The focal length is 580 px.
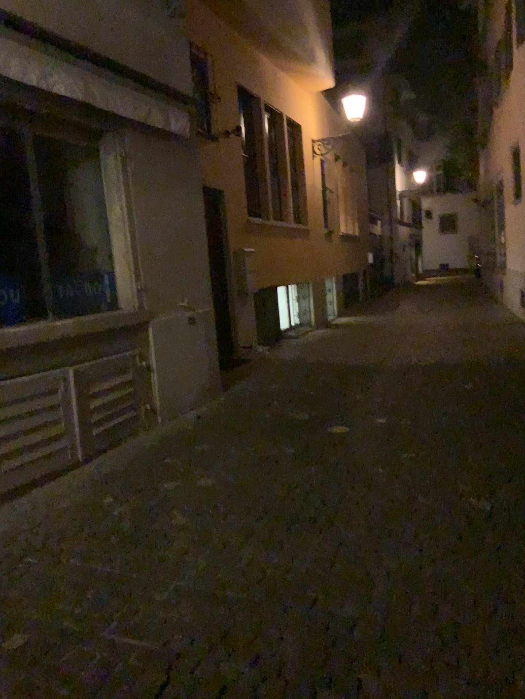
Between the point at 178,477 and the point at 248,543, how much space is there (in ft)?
3.62

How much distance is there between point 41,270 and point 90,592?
8.52 ft

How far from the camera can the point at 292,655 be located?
224cm

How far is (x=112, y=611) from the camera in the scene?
2561mm

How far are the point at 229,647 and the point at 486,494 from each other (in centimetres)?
196

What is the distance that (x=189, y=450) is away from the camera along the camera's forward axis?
183 inches

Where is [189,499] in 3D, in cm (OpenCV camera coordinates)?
(-46, 101, 371)

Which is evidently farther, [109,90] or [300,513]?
[109,90]

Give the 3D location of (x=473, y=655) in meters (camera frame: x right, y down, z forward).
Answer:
(0.80, 1.19, 2.20)

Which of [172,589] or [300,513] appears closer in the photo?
[172,589]

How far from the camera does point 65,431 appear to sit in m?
4.33

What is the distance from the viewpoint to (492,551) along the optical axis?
294cm

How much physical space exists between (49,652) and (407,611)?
1480 millimetres

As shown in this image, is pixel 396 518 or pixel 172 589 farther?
pixel 396 518

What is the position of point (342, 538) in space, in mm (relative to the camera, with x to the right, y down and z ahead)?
(435, 1061, 3145)

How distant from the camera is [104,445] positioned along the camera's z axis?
4.77m

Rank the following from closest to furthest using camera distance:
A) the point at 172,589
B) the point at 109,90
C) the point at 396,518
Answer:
the point at 172,589, the point at 396,518, the point at 109,90

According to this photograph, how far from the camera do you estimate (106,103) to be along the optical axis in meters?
4.57

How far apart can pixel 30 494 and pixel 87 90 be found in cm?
295

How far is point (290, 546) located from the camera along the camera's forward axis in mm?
3080

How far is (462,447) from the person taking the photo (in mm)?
4293

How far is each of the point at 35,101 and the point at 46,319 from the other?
5.15 feet

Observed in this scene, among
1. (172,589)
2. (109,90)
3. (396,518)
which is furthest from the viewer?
(109,90)
